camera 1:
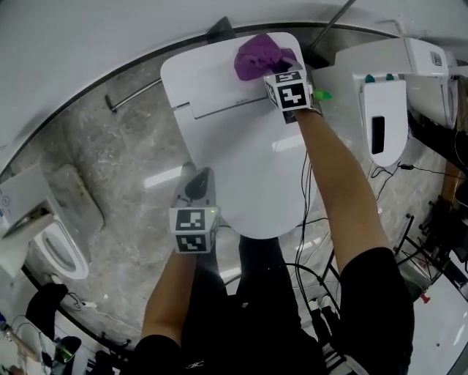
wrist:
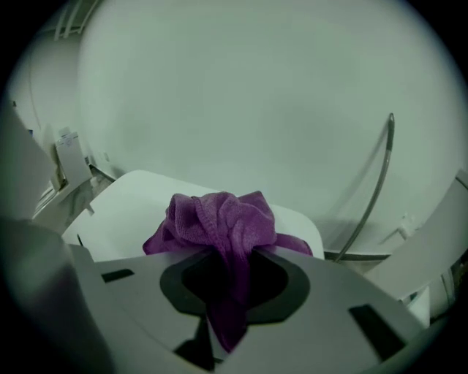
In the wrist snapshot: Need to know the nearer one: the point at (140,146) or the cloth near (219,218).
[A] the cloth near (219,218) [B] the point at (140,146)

A

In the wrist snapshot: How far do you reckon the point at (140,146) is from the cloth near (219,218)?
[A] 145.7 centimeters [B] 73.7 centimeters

B

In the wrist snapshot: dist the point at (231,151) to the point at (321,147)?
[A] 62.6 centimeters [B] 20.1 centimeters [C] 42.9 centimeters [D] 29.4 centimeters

D

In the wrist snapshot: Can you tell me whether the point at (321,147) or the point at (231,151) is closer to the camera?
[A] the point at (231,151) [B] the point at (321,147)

B

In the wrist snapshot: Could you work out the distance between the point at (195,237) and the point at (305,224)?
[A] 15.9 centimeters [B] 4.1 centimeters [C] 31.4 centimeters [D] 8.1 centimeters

A

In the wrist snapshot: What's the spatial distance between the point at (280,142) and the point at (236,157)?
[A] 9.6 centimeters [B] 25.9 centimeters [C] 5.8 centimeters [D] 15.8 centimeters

D

